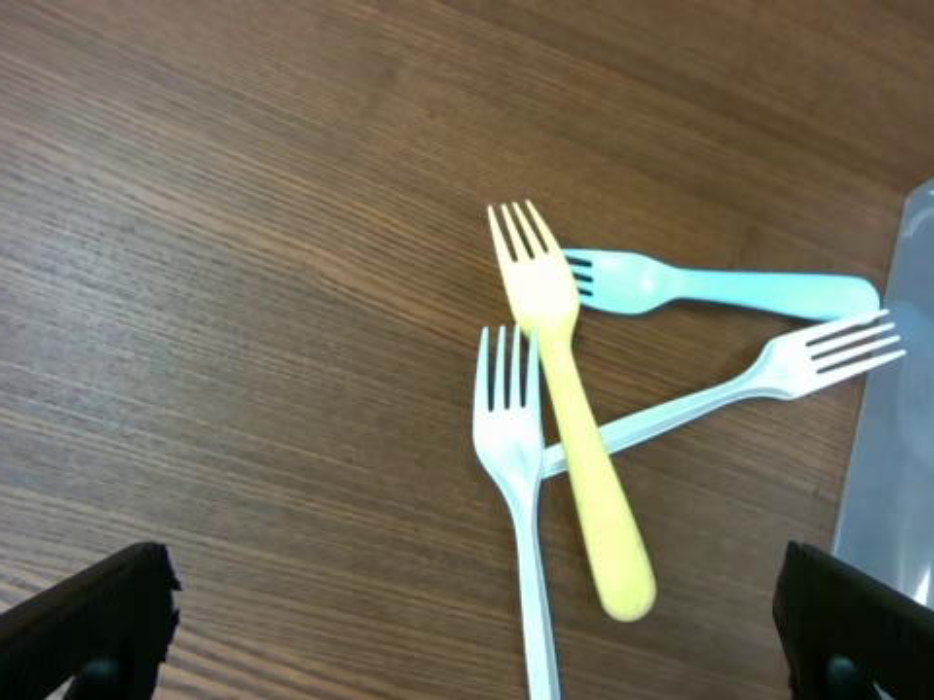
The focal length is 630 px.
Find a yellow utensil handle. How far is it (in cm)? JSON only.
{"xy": [621, 570], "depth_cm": 22.6}
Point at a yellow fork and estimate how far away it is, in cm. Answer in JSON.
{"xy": [539, 282], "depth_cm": 23.0}
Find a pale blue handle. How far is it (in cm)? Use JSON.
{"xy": [820, 298], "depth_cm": 26.9}
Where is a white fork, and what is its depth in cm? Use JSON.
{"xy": [802, 362], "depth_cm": 26.4}
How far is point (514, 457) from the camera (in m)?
0.231
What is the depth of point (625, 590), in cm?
22.6
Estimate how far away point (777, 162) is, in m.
0.288
